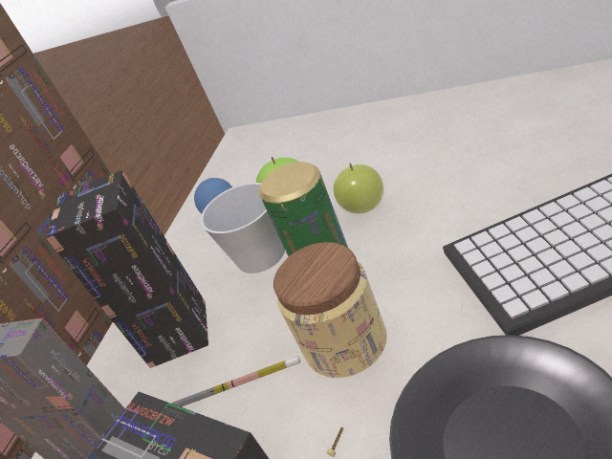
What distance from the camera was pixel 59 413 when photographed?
1.608 ft

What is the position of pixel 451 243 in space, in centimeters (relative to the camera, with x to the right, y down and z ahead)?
(15.1, 1.4, 58.9)

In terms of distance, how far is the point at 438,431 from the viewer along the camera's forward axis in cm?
44.7

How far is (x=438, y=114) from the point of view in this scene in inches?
32.13

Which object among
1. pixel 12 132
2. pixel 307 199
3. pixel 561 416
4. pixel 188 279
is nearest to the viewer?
pixel 561 416

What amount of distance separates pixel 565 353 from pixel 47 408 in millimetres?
430

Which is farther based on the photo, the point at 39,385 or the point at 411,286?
the point at 411,286

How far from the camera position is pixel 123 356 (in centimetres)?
64.1

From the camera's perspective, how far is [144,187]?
2.795 meters

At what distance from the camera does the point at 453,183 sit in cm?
68.6

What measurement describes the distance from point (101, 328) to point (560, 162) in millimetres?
872

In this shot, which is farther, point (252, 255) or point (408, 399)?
point (252, 255)

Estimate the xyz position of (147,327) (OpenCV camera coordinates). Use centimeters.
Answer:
(-16.1, 9.9, 57.8)

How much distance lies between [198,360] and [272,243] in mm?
153

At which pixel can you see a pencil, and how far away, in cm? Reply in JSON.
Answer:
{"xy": [238, 382], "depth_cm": 55.0}

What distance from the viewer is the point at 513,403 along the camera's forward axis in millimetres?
447

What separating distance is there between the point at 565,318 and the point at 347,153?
0.406 m

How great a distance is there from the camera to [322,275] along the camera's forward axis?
0.481 meters

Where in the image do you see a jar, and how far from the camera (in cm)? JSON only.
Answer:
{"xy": [330, 309], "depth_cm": 46.6}
